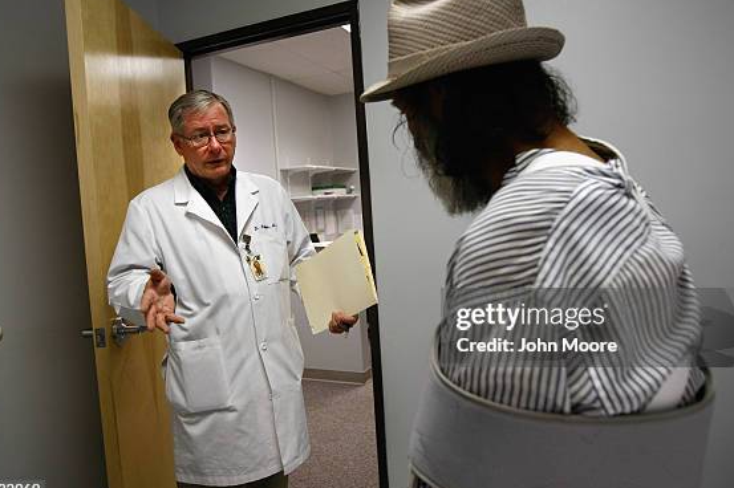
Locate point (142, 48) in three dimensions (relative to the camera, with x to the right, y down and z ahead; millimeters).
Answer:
(-814, -711, 1907)

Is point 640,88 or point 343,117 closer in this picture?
point 640,88

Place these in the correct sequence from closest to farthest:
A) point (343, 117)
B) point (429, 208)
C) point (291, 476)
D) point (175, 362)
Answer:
point (175, 362)
point (429, 208)
point (291, 476)
point (343, 117)

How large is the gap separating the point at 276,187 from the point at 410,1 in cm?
107

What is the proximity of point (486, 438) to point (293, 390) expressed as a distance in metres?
1.09

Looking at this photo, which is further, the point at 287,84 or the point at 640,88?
the point at 287,84

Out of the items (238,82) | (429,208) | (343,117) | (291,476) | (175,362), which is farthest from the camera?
(343,117)

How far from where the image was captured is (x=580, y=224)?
1.77ft

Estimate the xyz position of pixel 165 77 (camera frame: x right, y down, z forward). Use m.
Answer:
(-0.79, -0.65, 2.06)

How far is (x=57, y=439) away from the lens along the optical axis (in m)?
1.75

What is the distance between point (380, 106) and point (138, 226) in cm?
92

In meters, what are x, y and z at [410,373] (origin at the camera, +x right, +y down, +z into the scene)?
(0.16, 0.47, 1.92)

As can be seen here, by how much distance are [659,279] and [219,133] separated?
1.31 meters

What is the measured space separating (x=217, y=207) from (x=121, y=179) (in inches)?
13.0

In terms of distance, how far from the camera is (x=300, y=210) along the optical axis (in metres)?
4.81

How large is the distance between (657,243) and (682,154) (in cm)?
122

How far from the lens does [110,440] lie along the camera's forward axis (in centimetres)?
154

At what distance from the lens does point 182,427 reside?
1505 mm

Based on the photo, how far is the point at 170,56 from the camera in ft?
7.00

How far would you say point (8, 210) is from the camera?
5.34ft

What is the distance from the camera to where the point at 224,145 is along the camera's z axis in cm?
159

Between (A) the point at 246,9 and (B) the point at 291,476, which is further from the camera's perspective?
(B) the point at 291,476

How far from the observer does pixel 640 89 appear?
161 cm
